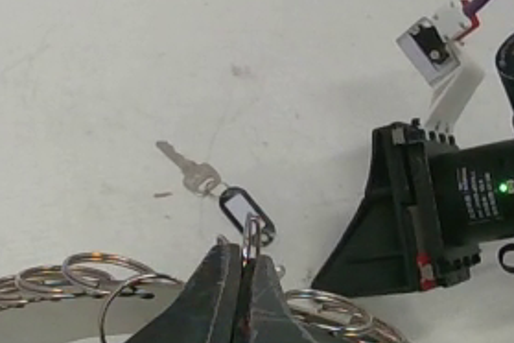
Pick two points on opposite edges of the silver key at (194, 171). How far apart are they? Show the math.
Real size: about 4.8 cm
Edges: (165, 142), (212, 189)
Size in the image = sqrt((212 - 165)^2 + (189 - 142)^2) = 66 px
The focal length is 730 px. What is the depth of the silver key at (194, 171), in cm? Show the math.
Distance from the camera = focal length * real size / size in the image = 730 * 4.8 / 66 = 53.1 cm
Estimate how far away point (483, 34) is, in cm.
66.1
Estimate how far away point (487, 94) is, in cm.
62.3
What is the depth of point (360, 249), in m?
0.441
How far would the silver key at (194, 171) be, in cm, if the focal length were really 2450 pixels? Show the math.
Distance from the camera = focal length * real size / size in the image = 2450 * 4.8 / 66 = 178.2 cm
